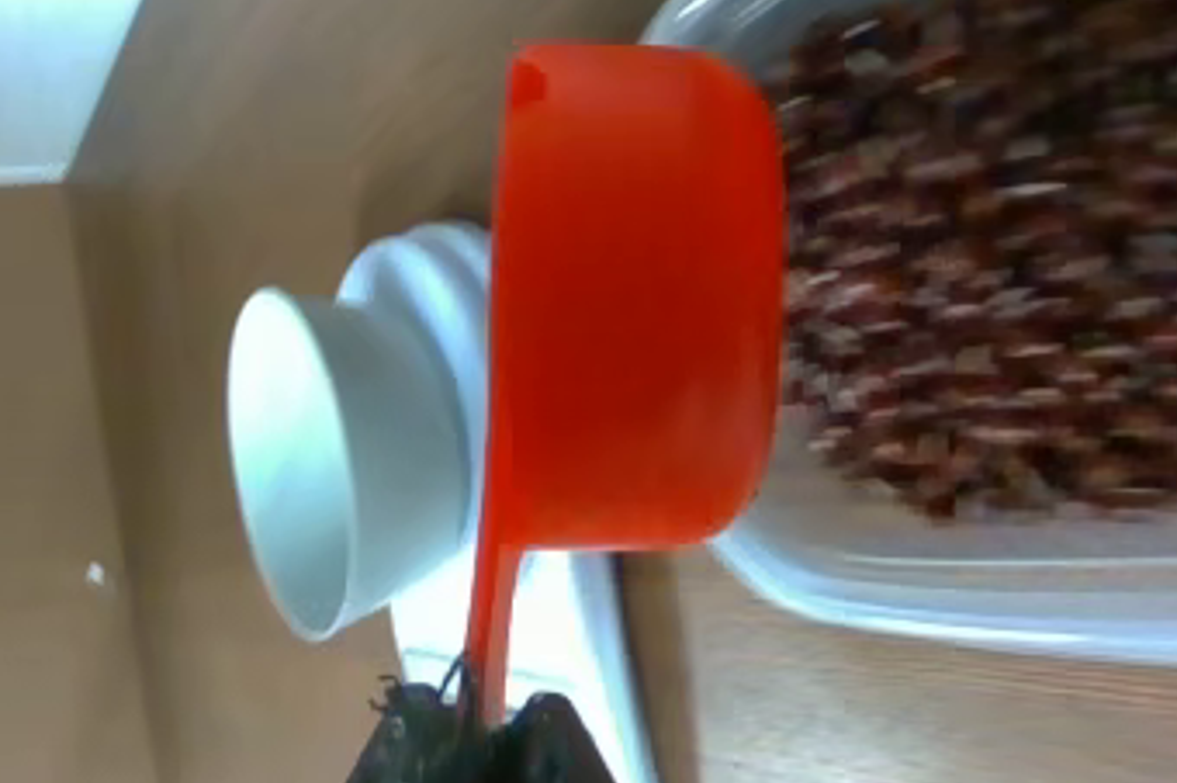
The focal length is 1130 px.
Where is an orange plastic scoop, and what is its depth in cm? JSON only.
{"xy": [638, 161], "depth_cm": 10.0}
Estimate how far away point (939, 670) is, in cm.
26.1
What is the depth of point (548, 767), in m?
0.08
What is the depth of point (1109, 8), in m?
0.17
